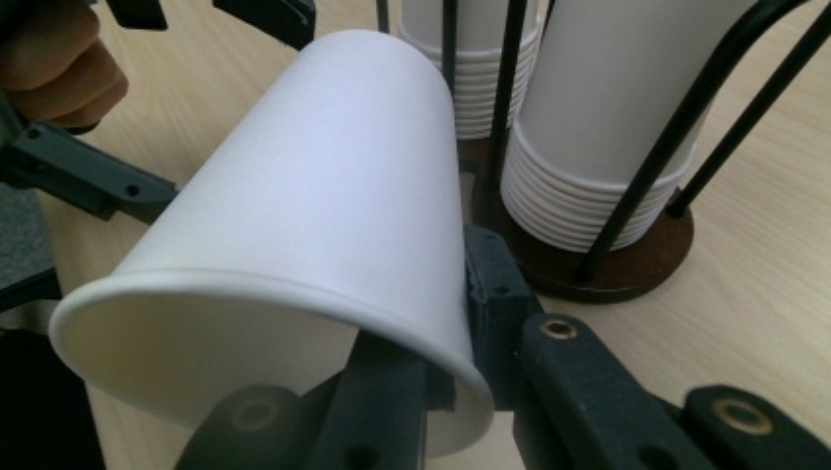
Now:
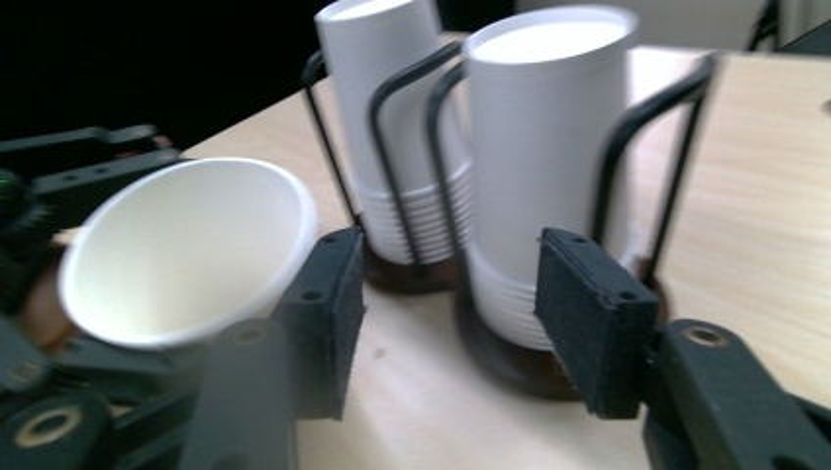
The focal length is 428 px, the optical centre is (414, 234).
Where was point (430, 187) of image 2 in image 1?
[490, 51]
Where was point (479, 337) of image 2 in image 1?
[495, 221]
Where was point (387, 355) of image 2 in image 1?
hidden
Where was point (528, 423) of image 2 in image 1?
hidden
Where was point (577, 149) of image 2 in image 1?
[687, 29]
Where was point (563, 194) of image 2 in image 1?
[648, 81]
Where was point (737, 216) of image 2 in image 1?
[783, 169]
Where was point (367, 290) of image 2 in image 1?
hidden
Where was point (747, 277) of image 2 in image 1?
[772, 228]
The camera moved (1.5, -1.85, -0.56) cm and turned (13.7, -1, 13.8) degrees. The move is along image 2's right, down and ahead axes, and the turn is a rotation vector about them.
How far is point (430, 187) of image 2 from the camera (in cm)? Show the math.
Match in image 1: (490, 51)
Lens distortion: small
Corrected for the turn = (490, 51) rotated by (-13.7, 1, -13.8) degrees = (461, 149)
Disparity in y = 149 - 187 = -38 px
Pixels from centre = 149 - 234 = -85 px
Depth = (focal length * move down - pixels from centre * move ahead) / disparity = (428 * (-1.85) - (-85) * (-0.56)) / (-38) = (-791.8 - 47.6) / (-38) = -839.4 / (-38) = 22.1 cm
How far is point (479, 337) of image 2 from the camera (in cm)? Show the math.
Match in image 1: (495, 221)
Lens distortion: small
Corrected for the turn = (495, 221) rotated by (-13.7, 1, -13.8) degrees = (511, 303)
Disparity in y = 303 - 337 = -34 px
Pixels from centre = 303 - 234 = 69 px
Depth = (focal length * move down - pixels from centre * move ahead) / disparity = (428 * (-1.85) - 69 * (-0.56)) / (-34) = (-791.8 - (-38.64)) / (-34) = -753.16 / (-34) = 22.2 cm
